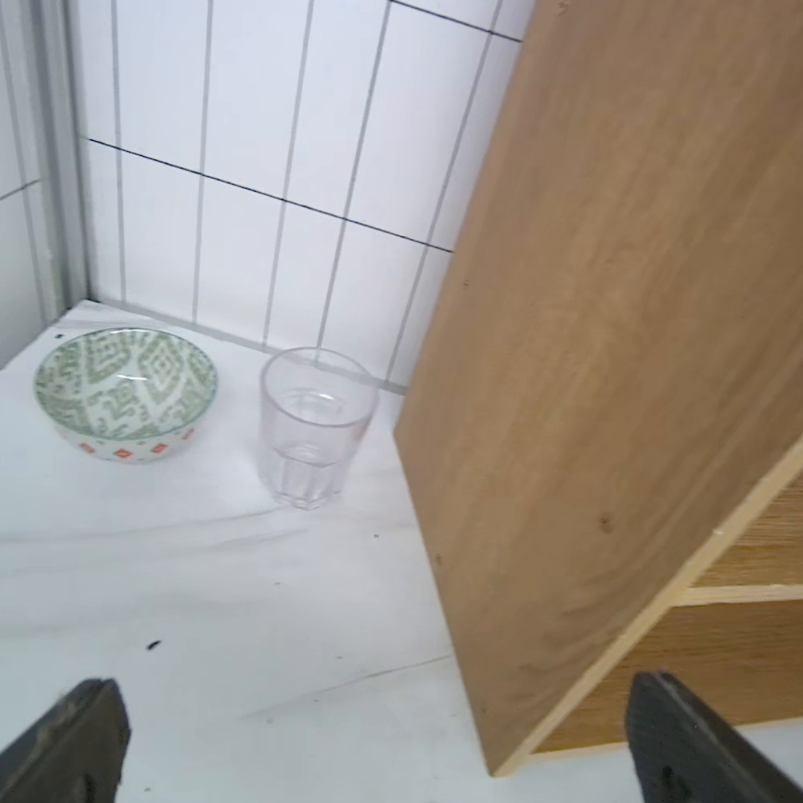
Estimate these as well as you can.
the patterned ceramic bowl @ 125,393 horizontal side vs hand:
left
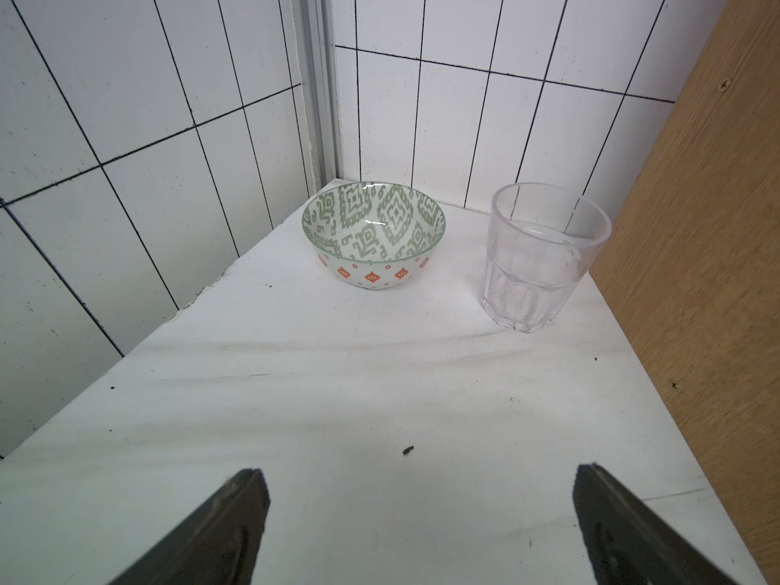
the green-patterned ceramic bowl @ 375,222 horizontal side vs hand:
left
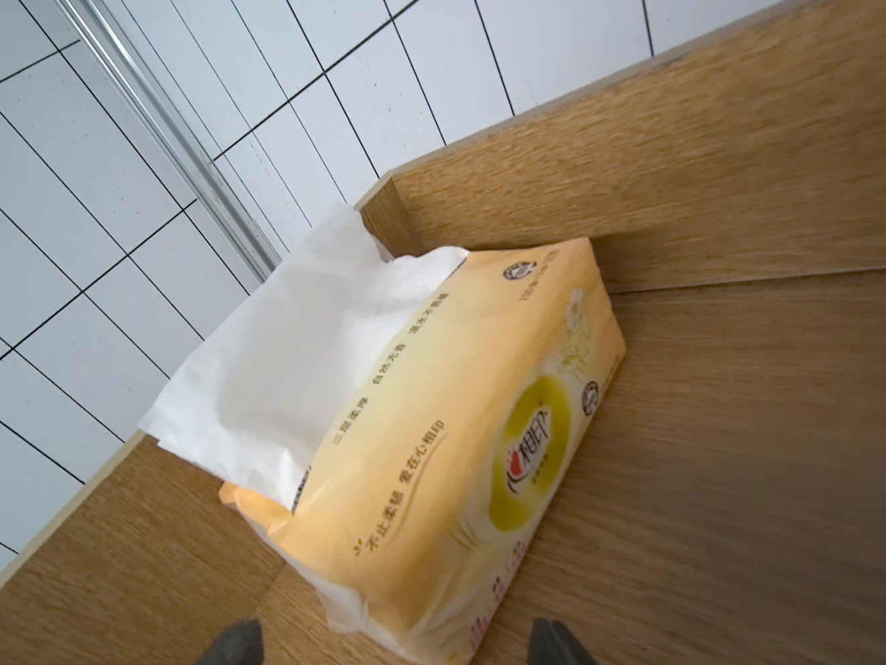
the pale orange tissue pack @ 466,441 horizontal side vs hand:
right
